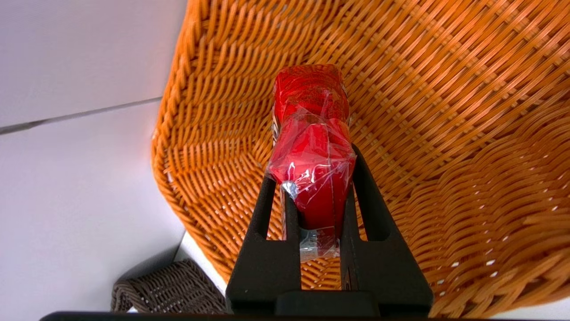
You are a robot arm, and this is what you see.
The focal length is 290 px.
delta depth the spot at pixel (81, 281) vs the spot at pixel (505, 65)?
187 mm, approximately.

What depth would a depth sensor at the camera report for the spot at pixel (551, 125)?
Depth: 130 mm.

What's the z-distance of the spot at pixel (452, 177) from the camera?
Somewhere near 169 mm.

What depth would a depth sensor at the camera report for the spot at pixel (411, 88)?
Approximately 174 mm.

